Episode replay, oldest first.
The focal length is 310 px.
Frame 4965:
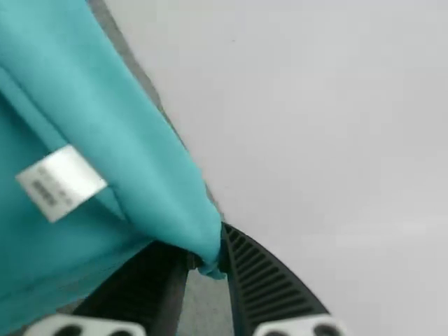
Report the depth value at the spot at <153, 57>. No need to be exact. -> Roughly 47 centimeters.
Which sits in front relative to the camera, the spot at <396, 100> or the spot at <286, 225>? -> The spot at <396, 100>.
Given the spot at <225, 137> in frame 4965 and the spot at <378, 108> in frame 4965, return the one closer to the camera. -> The spot at <378, 108> in frame 4965.
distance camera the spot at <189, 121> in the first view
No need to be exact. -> Roughly 53 centimeters.
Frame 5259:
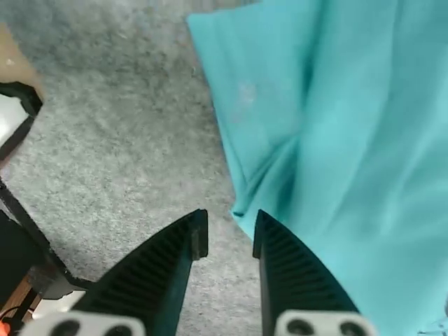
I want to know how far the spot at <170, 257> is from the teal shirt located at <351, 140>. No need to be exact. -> Roughly 9 centimeters.
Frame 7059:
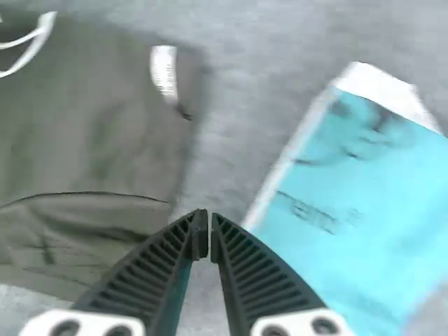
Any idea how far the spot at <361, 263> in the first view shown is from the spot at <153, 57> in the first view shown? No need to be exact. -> Roughly 54 centimeters.
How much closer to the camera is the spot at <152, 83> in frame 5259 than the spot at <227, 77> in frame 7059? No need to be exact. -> 12 centimeters.
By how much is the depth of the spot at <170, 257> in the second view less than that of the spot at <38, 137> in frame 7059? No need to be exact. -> 14 centimeters.
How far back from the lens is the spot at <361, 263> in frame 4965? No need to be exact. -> Roughly 62 centimeters.
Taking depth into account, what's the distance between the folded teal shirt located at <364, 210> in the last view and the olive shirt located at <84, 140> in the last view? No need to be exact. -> Roughly 23 centimeters.
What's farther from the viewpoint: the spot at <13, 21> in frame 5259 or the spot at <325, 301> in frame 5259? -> The spot at <13, 21> in frame 5259.
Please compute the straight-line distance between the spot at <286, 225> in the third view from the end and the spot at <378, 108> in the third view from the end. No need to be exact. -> Roughly 29 centimeters.
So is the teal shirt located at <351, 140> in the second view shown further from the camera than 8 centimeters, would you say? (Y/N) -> Y.
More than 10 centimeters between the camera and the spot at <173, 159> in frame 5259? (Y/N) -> Y.
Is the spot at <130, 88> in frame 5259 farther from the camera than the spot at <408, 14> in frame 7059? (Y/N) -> N.
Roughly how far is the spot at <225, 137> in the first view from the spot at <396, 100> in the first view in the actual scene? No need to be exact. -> Roughly 27 centimeters.
